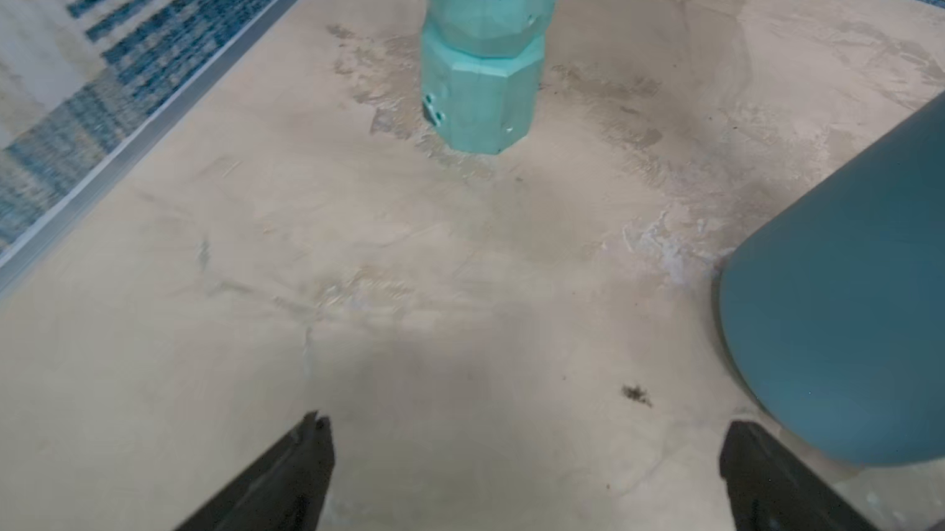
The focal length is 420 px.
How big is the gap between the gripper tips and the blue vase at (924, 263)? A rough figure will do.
11 cm in a straight line.
